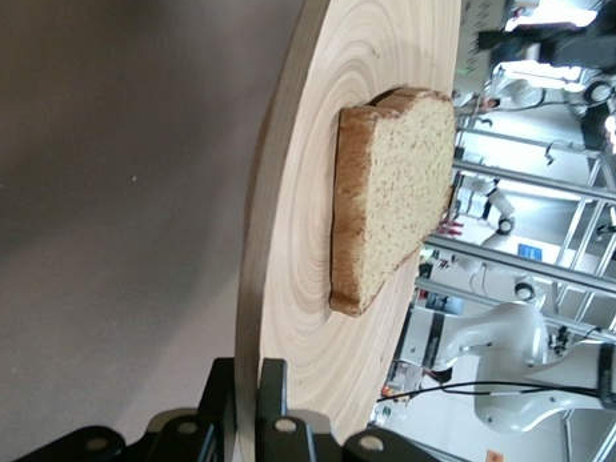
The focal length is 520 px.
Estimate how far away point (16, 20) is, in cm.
19.9
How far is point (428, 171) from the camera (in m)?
0.32
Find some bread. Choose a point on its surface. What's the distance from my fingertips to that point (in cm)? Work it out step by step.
Where the fingertips would meet: at (247, 408), depth ≈ 16.4 cm
Bread: at (396, 141), depth ≈ 27.0 cm
Forward = object depth − fingertip depth = 27.0 − 16.4 = 10.6 cm
Right of the fingertips ≈ 7.1 cm
Down from the fingertips ≈ -10.0 cm
Total distance = √(forward² + right² + down²) = √(10.6² + 7.1² + (-10.0)²) = 16.2 cm
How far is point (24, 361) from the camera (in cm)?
24.8
